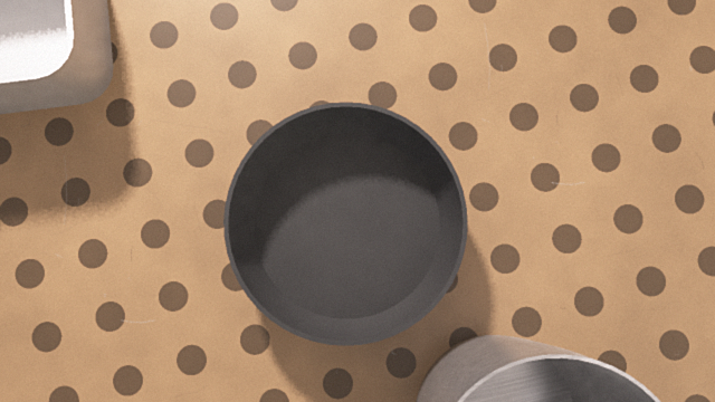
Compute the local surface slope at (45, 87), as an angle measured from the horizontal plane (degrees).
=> 90
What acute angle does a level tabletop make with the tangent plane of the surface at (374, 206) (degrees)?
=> 0
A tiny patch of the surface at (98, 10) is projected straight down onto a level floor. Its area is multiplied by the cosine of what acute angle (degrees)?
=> 90
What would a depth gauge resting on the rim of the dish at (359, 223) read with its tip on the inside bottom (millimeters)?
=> 25
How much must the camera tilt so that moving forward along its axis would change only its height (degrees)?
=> 6
